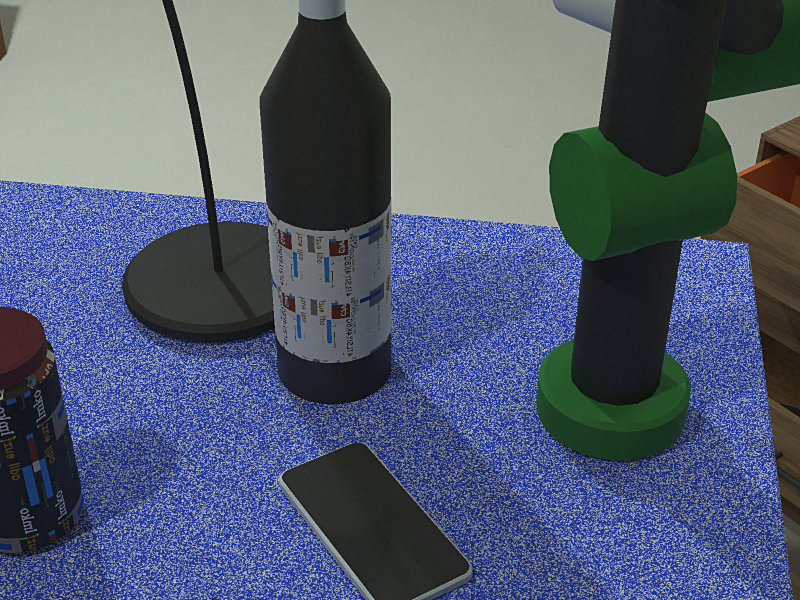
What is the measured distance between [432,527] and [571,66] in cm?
285.1

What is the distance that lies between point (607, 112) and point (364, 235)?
0.19 meters

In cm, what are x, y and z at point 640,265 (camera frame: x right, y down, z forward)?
(15.7, -2.2, 82.5)

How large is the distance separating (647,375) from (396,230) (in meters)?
0.33

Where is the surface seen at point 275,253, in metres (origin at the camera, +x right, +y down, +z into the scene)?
(-0.088, -0.033, 0.893)

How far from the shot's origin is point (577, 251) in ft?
2.73

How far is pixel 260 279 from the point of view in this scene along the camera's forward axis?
3.439 feet

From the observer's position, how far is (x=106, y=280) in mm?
1078

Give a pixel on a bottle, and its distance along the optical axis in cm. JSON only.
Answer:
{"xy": [328, 209], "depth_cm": 84.7}

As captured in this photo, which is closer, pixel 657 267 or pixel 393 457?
pixel 657 267

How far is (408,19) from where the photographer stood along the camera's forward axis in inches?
149.13

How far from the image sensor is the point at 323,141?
2.679 feet

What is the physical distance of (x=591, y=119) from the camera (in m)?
3.28

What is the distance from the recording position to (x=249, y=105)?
334.1 cm

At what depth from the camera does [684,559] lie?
82.6cm

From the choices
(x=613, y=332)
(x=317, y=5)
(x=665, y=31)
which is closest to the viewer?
(x=665, y=31)

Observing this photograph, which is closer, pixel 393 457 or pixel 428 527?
pixel 428 527

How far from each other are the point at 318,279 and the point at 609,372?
21.3cm
